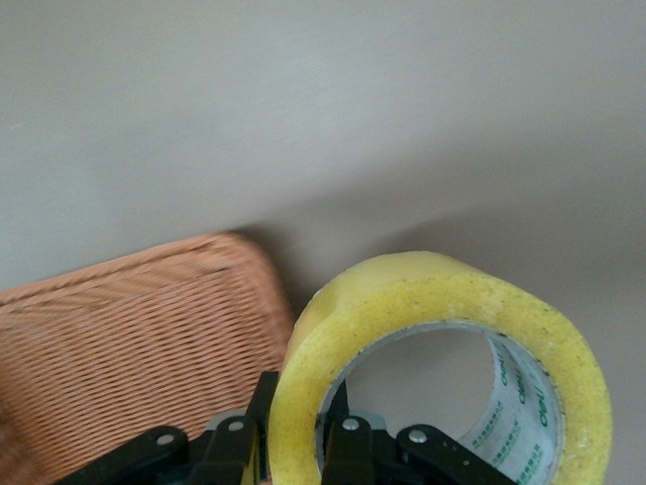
The estimated depth of the brown basket at 121,334 from the camera is 0.33 metres.
The estimated depth of the spot at 189,425 from the camera is 0.35 metres.
The estimated depth of the spot at 622,418 from the camera is 0.32 metres.
The estimated depth of the tape at 443,304 from the camera is 0.12 metres.
The estimated depth of the spot at 158,291 from the camera is 0.32 metres.
The estimated depth of the spot at 532,106 from the camera is 0.26 metres.
The direct distance between the tape at 443,304 and the brown basket at 121,334 works out to 0.30 metres.
